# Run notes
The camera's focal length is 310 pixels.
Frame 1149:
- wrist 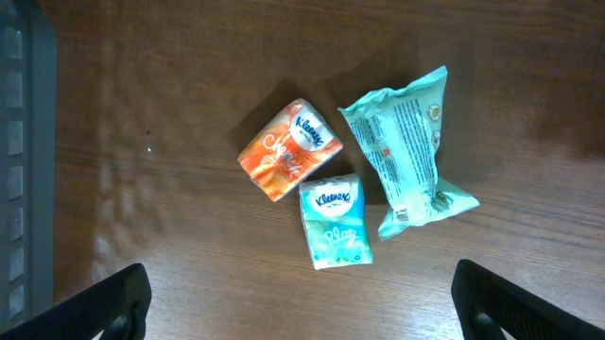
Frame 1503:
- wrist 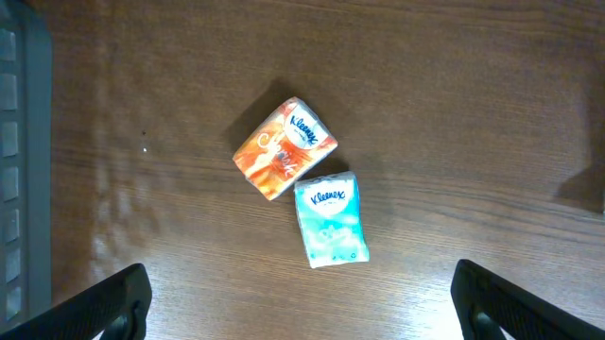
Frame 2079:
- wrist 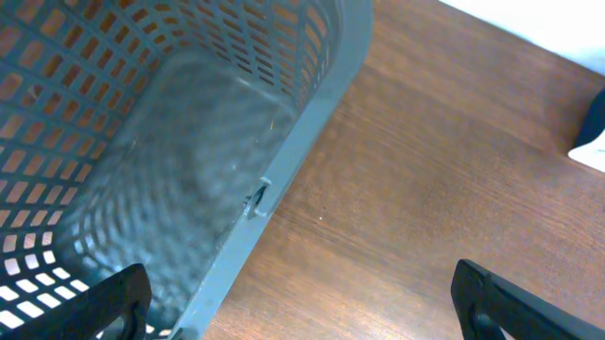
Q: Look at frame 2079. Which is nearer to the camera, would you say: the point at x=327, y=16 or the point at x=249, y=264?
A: the point at x=327, y=16
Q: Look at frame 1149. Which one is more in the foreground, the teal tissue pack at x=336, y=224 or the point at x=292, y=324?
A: the teal tissue pack at x=336, y=224
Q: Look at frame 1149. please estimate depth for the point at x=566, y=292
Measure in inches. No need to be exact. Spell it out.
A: eleven inches
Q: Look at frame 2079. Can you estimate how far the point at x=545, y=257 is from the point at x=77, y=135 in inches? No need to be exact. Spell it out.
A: twenty-six inches
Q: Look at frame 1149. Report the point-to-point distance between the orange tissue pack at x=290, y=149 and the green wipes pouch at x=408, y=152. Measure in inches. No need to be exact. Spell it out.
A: four inches
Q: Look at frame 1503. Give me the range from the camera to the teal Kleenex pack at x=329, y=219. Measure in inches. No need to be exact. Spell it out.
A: ten inches
